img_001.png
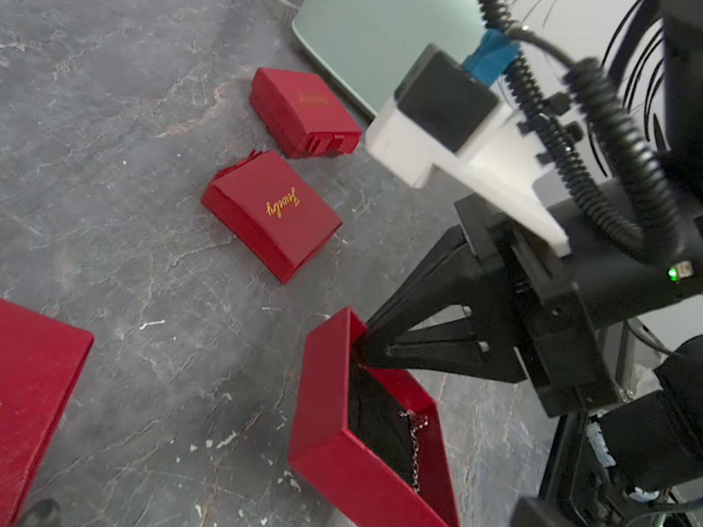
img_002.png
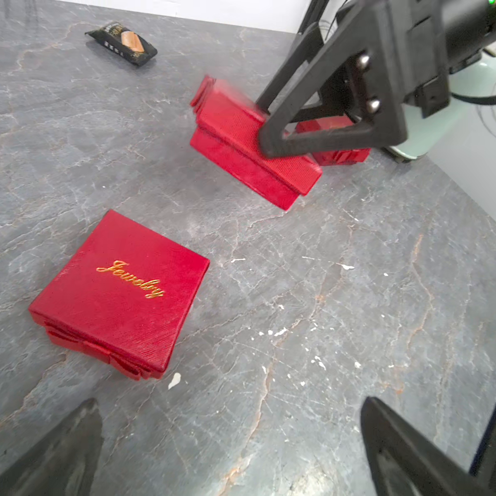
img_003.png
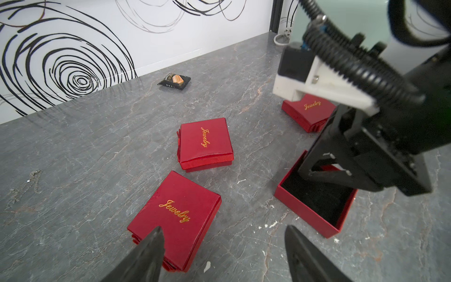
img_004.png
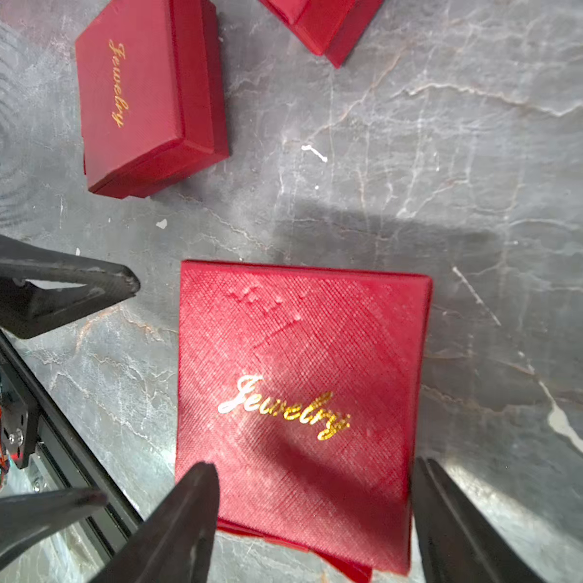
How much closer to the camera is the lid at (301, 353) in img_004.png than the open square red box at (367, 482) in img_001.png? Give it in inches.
3.9
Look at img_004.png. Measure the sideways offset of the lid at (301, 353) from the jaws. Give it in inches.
left: 0.2
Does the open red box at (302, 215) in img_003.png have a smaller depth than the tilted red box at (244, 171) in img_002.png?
no
